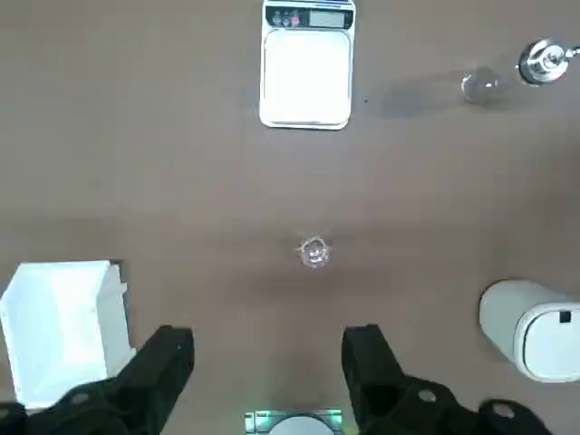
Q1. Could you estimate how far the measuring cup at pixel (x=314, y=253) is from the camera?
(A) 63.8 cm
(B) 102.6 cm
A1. A

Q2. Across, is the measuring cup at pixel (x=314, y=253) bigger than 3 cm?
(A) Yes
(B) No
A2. A

